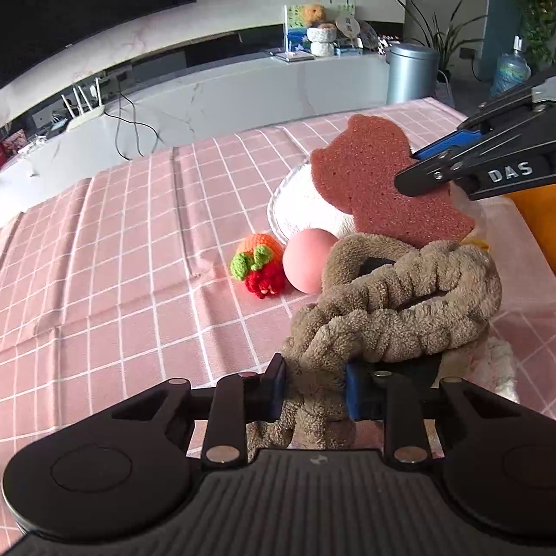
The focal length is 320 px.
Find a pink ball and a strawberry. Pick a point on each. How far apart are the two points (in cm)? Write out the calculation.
Pink ball: pixel (308, 260), depth ≈ 24.1 cm
Strawberry: pixel (258, 265), depth ≈ 24.5 cm
Difference in the image plane ≈ 3.9 cm
Depth difference = 24.5 - 24.1 = 0.4 cm
Straight-line distance = sqrt(difference in the image plane^2 + depth difference^2) = sqrt(3.9^2 + 0.4^2) = 3.9 cm
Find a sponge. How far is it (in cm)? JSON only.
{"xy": [368, 169], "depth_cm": 20.2}
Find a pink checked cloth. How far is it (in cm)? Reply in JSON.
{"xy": [123, 265], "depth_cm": 29.9}
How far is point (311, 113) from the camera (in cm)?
141.6
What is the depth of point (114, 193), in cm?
38.9
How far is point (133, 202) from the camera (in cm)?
36.9
